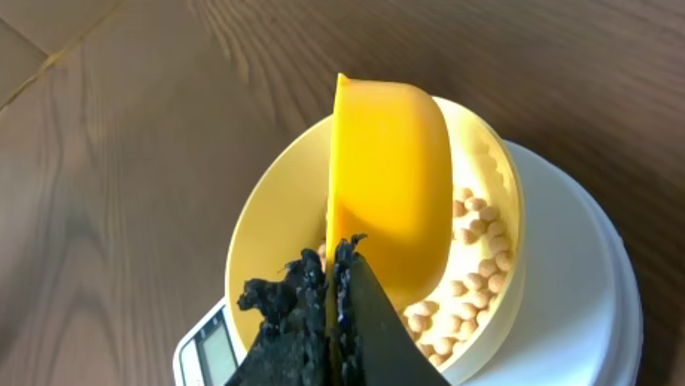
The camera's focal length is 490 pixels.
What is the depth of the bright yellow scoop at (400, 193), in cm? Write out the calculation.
Real span ≈ 3.3 cm
Opposite edges: (330, 189), (450, 196)
Span in the image = sqrt((450 - 330)^2 + (196 - 189)^2) = 120 px
Distance = focal length * real span / span in the image = 490 * 3.3 / 120 = 13.5 cm
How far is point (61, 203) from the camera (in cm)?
50.8
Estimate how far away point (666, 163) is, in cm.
21.1
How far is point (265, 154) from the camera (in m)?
0.368
